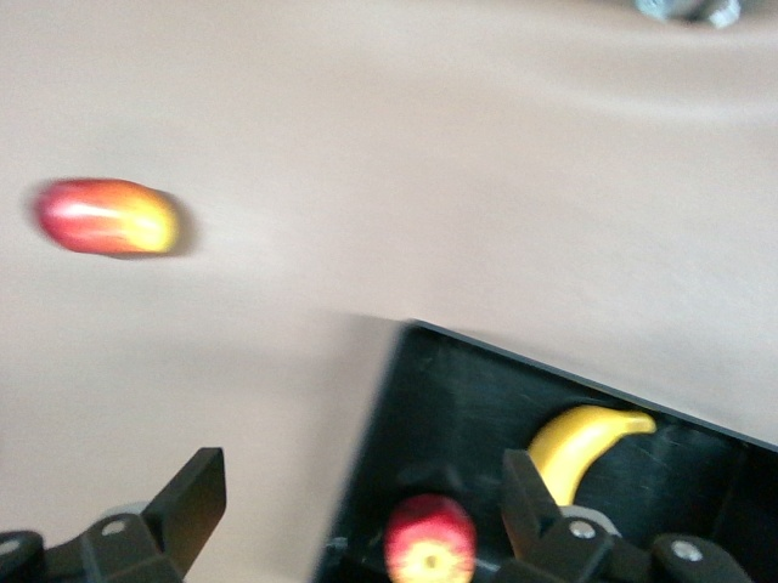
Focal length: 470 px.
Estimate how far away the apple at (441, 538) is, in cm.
35.6
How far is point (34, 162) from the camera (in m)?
0.434
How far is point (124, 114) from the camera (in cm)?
42.7
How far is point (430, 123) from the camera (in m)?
0.409
